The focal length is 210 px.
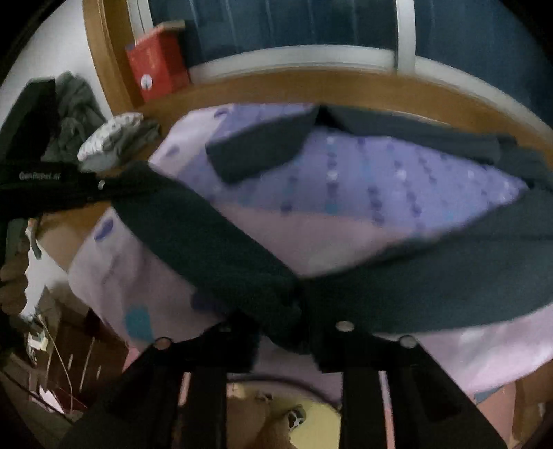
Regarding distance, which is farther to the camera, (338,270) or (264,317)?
(338,270)

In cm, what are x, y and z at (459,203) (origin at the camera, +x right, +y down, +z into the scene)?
(20.4, -3.0, 17.4)

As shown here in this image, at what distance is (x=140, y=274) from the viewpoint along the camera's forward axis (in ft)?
0.568

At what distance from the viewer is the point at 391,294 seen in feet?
0.427

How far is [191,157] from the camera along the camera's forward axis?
0.987 feet

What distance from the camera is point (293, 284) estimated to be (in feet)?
0.429

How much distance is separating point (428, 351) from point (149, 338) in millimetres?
213

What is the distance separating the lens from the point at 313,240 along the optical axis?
173mm

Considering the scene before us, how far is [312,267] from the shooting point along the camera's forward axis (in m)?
0.157

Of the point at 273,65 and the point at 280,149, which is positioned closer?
the point at 280,149

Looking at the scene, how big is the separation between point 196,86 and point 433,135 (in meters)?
0.517

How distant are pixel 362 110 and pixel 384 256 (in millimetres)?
263

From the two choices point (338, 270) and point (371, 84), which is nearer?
point (338, 270)

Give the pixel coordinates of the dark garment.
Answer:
[214,238]

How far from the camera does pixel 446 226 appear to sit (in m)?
0.160

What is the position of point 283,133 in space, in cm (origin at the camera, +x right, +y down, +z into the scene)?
(0.5, -13.6, 27.5)

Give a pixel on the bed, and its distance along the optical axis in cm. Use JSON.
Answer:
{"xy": [346, 190], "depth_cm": 20.6}

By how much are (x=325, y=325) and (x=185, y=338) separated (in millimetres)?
109

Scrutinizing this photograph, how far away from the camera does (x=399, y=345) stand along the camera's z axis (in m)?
0.064
